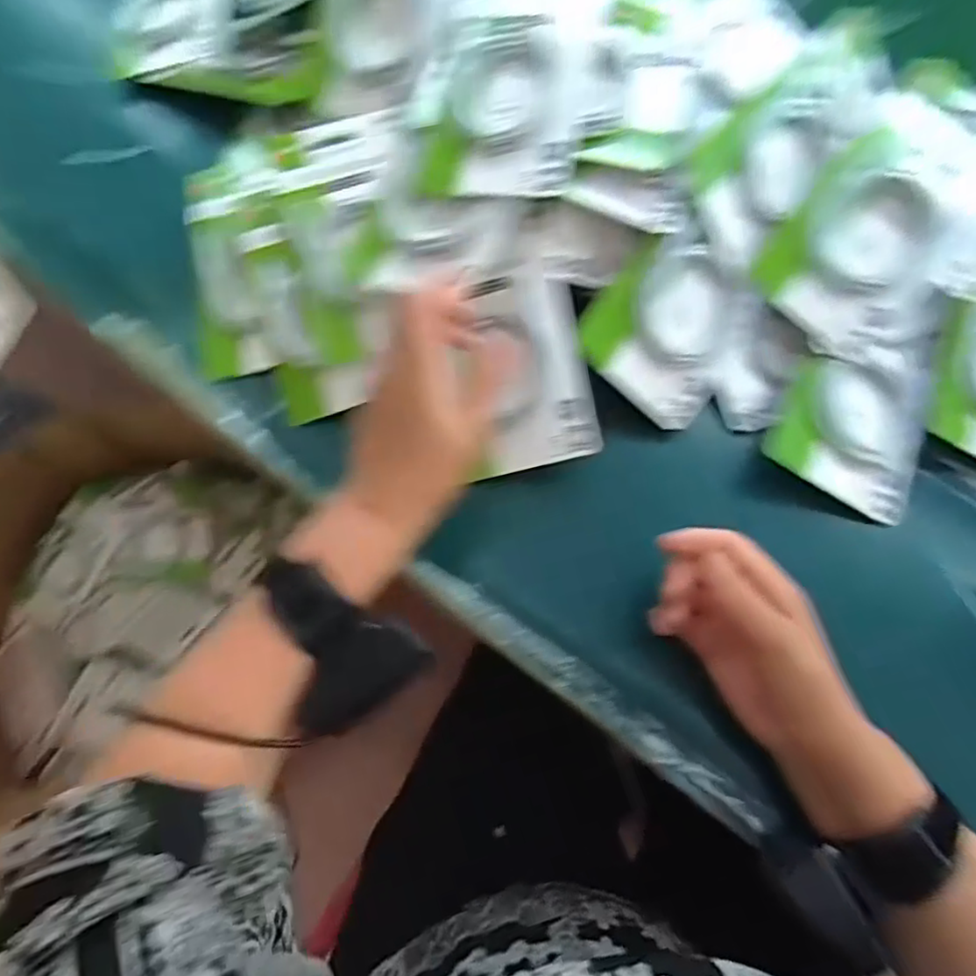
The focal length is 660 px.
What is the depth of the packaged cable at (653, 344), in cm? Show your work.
Edge pixels: (588, 364), (707, 247)
Actual span ≈ 11.5 cm
Span in pixels = √((707 - 588)² + (364 - 247)²) = 167 px
Depth = focal length · actual span / span in pixels = 660 · 11.5 / 167 = 45.4 cm
